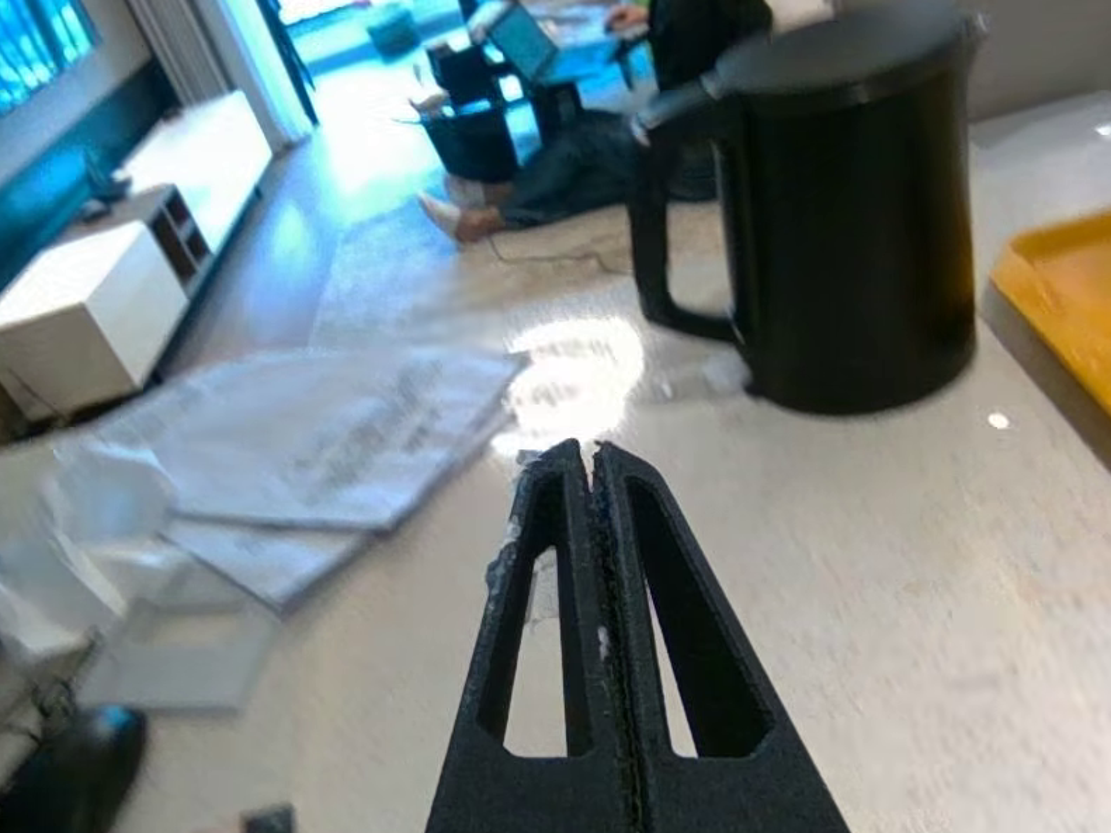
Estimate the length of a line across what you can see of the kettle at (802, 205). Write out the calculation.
Real size: about 17.4 cm
Edge pixels: (628, 200), (970, 210)
Apparent size = sqrt((970 - 628)^2 + (210 - 200)^2) = 342 px
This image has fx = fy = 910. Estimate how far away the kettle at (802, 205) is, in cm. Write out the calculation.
Depth = focal length * real size / apparent size = 910 * 17.4 / 342 = 46.3 cm
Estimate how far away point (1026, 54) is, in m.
1.88
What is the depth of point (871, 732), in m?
0.39
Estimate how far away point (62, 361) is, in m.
2.67
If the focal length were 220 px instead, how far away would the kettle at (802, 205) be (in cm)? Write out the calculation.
Depth = focal length * real size / apparent size = 220 * 17.4 / 342 = 11.2 cm
